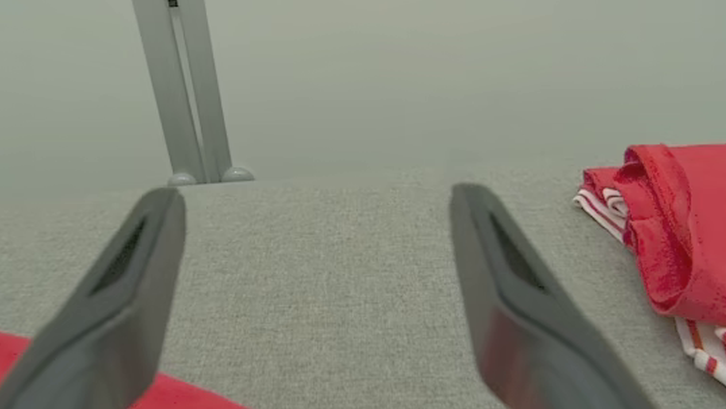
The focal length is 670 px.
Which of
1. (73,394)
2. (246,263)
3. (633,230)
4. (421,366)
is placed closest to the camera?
(73,394)

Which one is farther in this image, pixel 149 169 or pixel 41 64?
pixel 149 169

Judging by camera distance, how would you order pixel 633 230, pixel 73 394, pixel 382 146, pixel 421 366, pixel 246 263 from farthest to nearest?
pixel 382 146, pixel 246 263, pixel 633 230, pixel 421 366, pixel 73 394

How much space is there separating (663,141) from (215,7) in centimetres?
53.3

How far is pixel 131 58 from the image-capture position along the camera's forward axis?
2.404 ft

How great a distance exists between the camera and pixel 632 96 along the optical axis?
2.543ft

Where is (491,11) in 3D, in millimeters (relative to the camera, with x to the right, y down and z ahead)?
(137, -208, 722)

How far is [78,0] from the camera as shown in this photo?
69.9cm

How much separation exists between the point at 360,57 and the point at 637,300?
1.551 feet

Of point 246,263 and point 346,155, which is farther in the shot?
point 346,155

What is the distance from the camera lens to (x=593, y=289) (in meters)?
0.349

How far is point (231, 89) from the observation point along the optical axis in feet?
2.490

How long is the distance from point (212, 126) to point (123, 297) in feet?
2.372

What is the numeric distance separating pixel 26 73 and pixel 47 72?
2.7 centimetres

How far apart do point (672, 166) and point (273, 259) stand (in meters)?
0.223

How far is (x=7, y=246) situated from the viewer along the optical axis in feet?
1.367

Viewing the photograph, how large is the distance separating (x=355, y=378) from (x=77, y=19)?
59.0cm

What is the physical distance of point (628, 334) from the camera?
320 mm

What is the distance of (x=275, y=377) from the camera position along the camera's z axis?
0.988 feet

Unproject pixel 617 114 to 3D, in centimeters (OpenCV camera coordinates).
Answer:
(28.6, -10.4, 78.4)

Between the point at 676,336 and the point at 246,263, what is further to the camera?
the point at 246,263

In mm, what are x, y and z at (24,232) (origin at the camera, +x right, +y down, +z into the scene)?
(-230, 20, 433)

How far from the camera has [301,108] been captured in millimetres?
772
